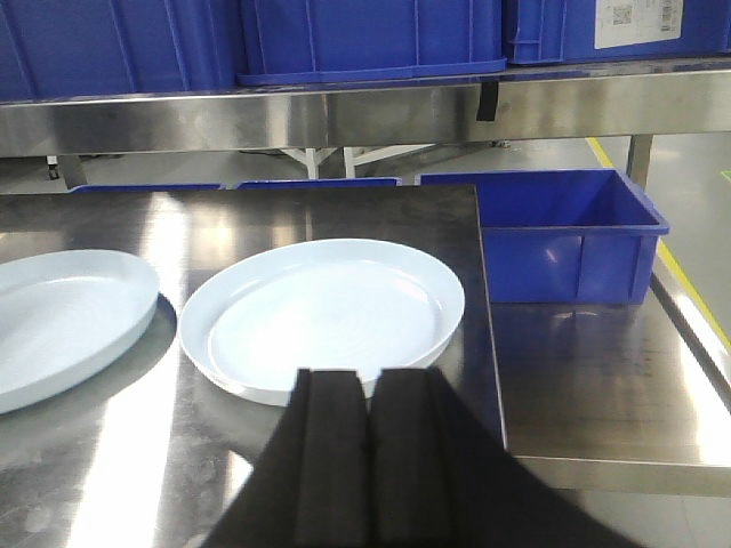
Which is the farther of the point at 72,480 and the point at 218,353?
the point at 218,353

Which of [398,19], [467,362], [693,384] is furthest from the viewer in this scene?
[693,384]

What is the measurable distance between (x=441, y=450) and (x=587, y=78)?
0.525 meters

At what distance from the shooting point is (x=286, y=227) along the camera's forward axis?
532 mm

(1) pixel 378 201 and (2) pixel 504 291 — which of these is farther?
(2) pixel 504 291

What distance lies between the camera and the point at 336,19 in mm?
714

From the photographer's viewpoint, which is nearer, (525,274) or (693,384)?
(693,384)

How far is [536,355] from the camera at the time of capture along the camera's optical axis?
0.995 meters

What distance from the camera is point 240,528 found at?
7.2 cm

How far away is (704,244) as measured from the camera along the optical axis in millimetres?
1850

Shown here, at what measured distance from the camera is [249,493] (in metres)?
0.080

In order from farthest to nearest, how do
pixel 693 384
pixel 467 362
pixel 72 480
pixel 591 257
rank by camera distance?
pixel 591 257 → pixel 693 384 → pixel 467 362 → pixel 72 480

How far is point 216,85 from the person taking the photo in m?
0.685

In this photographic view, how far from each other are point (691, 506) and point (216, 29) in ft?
3.602

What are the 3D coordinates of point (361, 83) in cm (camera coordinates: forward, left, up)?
(61.3, 0.5, 18.4)

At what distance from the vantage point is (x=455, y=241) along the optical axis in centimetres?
47.7

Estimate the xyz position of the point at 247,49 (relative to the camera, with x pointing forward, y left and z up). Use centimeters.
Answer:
(74.4, 15.5, 26.7)

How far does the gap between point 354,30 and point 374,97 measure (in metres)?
0.195

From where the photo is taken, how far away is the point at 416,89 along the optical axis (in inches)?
22.01

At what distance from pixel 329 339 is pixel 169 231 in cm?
25.6

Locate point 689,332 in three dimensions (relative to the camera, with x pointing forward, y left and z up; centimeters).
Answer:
(99.9, -56.5, -13.9)

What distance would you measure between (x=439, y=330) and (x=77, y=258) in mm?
306

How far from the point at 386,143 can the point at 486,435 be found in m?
0.518
